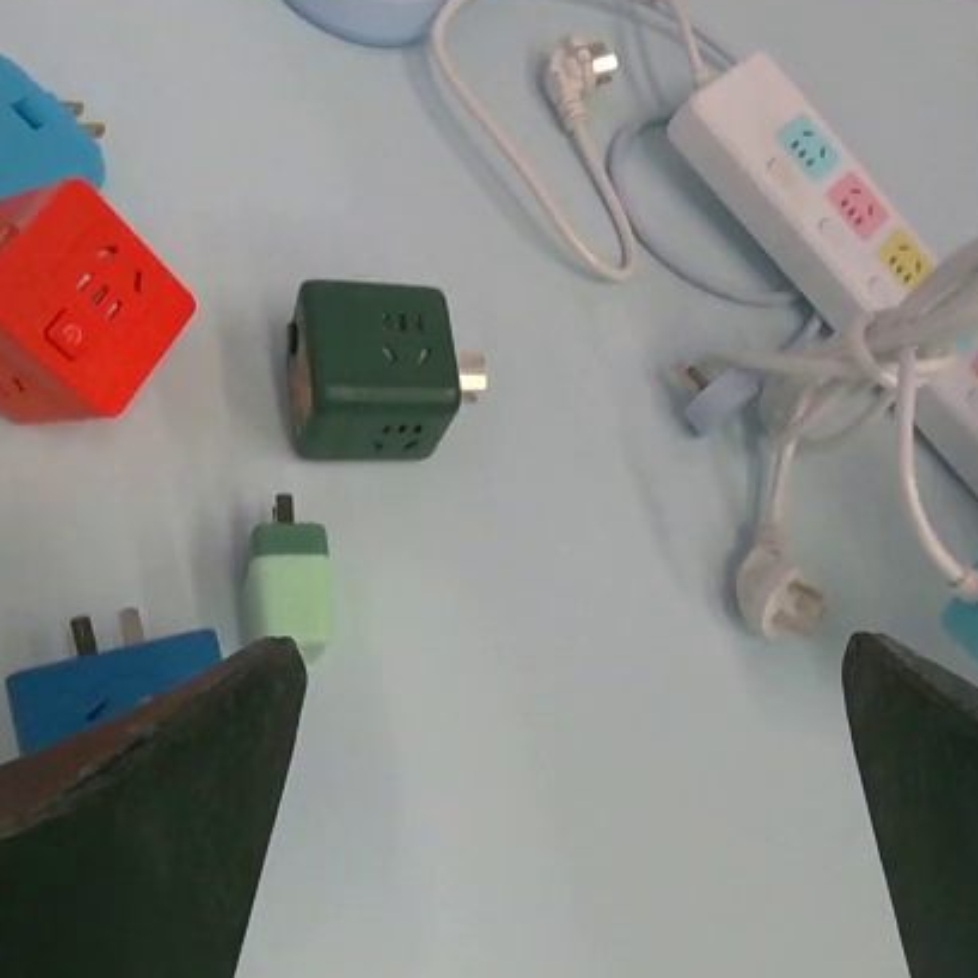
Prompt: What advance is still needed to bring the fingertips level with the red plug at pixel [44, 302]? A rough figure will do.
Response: The red plug at pixel [44, 302]: 0.16m.

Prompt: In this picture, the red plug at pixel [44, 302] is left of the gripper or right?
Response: It's left for the red plug at pixel [44, 302].

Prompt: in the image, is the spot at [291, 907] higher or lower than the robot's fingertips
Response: In the image, the spot at [291, 907] appears lower than the robot's fingertips.

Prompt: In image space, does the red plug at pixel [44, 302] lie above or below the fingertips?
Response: In the picture, the red plug at pixel [44, 302] is above the fingertips.

